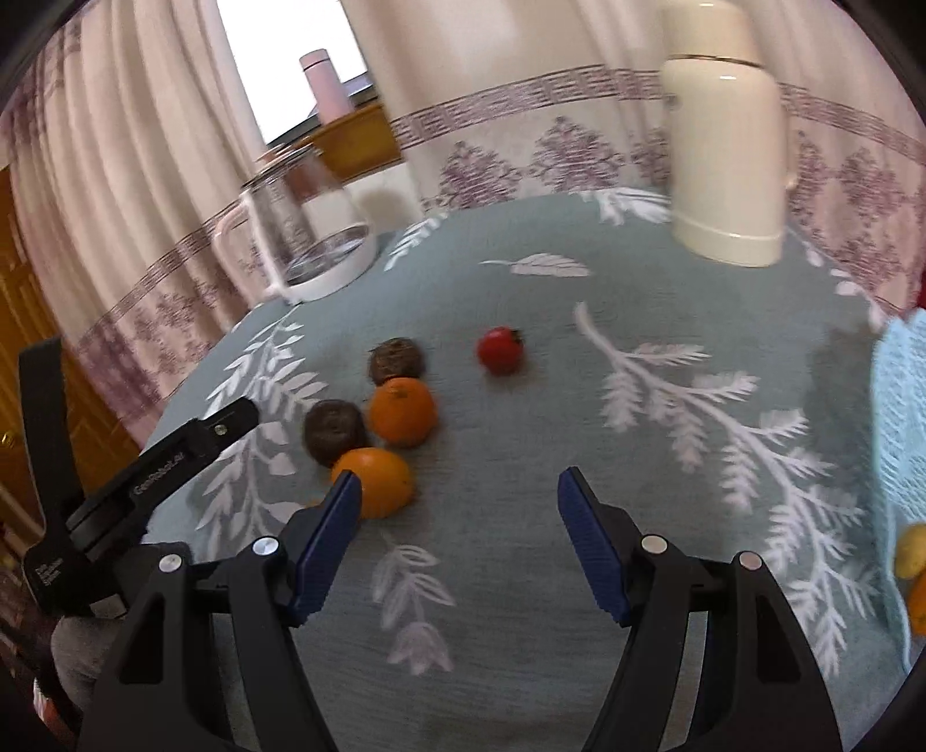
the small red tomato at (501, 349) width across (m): 0.029
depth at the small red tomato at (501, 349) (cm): 21.1
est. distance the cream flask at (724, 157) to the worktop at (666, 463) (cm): 24.8
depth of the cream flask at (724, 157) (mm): 180
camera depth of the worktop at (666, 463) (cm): 14.3
